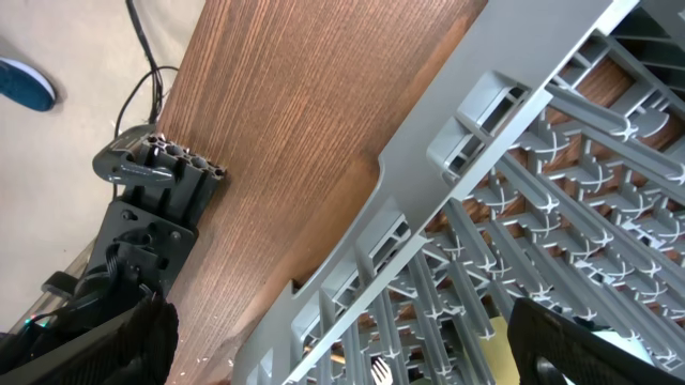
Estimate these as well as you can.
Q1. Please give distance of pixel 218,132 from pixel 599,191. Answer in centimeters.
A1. approximately 31 centimeters

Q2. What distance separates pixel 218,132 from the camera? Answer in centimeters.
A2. approximately 26 centimeters

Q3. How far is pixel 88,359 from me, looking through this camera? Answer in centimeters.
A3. approximately 6 centimeters

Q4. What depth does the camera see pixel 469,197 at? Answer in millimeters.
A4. approximately 280 millimeters

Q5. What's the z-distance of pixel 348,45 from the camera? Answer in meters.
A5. approximately 0.23 meters

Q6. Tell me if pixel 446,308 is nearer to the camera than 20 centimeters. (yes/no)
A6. no

